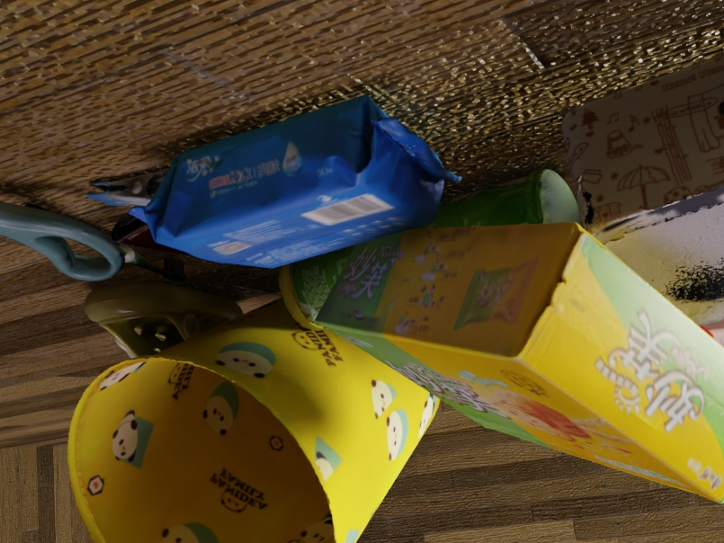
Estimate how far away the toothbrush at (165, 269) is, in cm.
56.7
